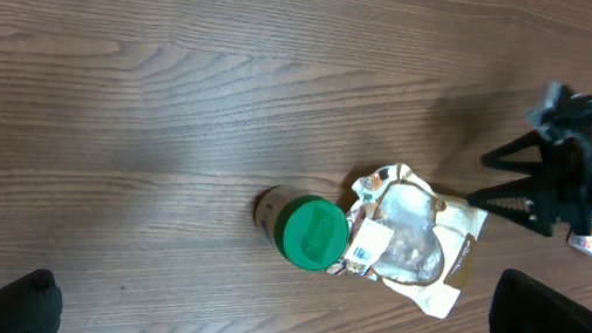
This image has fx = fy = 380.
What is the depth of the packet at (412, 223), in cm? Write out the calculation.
Real span ≈ 12.9 cm
Edges: (387, 285), (428, 187)
Apparent span = √((428 - 387)² + (285 - 187)²) = 106 px
Depth = focal length · real span / apparent span = 380 · 12.9 / 106 = 46.2 cm
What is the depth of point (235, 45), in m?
0.391
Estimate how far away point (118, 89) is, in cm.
36.2
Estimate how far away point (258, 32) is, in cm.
39.7
